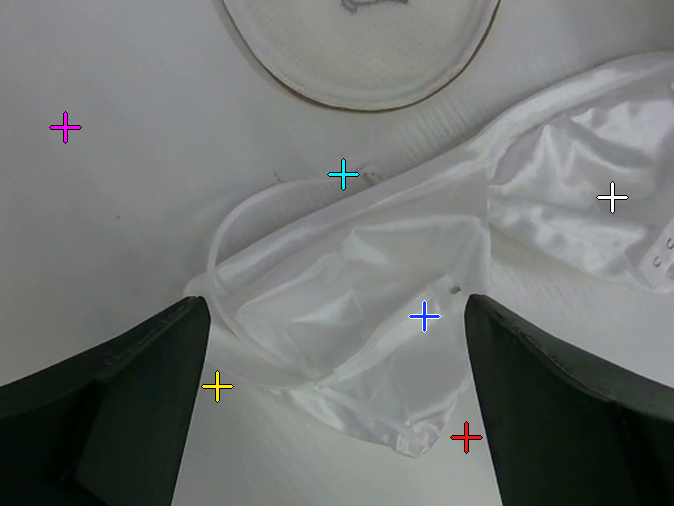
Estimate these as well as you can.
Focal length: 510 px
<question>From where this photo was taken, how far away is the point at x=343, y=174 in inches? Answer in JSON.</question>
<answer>{"answer_in": 11.1}</answer>
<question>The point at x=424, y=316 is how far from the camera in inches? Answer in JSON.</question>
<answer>{"answer_in": 10.4}</answer>
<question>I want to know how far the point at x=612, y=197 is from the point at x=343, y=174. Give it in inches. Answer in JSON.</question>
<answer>{"answer_in": 5.8}</answer>
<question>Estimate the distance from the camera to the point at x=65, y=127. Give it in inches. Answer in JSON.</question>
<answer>{"answer_in": 10.1}</answer>
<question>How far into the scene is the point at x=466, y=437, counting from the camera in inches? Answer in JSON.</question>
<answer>{"answer_in": 11.9}</answer>
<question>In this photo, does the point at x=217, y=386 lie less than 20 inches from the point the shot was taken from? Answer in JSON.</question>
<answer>{"answer": true}</answer>
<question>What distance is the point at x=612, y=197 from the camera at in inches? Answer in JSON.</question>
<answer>{"answer_in": 10.9}</answer>
